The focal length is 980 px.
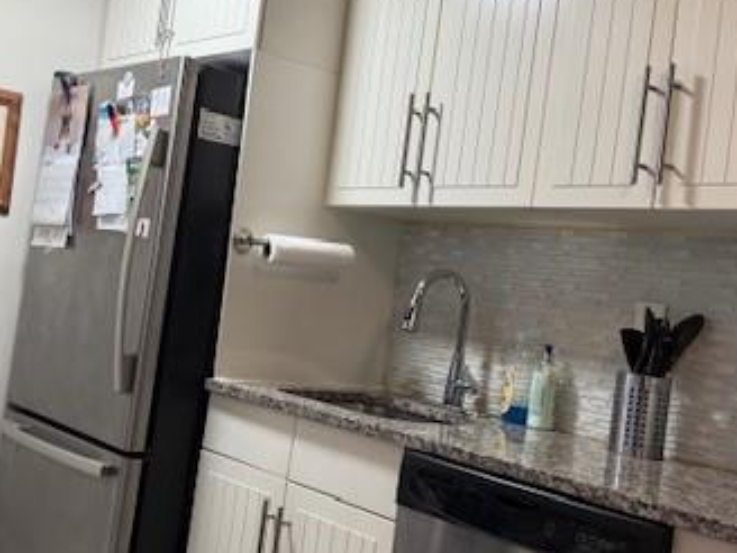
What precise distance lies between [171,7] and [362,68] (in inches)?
27.3

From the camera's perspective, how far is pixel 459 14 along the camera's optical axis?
2.54 metres

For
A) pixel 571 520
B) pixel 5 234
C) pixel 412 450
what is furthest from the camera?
pixel 5 234

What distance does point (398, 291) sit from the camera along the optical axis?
312 centimetres

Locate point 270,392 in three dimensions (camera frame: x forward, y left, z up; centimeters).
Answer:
(254, 25, -30)

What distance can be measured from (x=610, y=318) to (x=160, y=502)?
4.22 ft

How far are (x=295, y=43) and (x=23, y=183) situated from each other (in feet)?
3.64

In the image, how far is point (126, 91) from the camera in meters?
2.81

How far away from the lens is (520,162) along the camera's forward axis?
2.35 meters

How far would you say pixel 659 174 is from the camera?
2069 millimetres

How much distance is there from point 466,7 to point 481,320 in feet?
2.88

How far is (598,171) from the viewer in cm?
219

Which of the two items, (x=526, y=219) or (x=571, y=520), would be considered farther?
(x=526, y=219)

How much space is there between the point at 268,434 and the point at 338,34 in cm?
119

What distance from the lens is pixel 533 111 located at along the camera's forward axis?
91.8 inches

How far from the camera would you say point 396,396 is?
299 cm

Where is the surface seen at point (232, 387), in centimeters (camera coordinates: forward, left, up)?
(260, 36, -30)

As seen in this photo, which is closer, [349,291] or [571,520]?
[571,520]

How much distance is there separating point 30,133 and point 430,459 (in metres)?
1.96

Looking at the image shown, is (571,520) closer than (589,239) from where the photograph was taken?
Yes

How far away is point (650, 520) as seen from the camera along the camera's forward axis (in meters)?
1.65

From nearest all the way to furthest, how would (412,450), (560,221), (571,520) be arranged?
(571,520), (412,450), (560,221)

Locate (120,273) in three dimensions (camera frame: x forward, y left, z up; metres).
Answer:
(2.67, 0.68, 0.01)
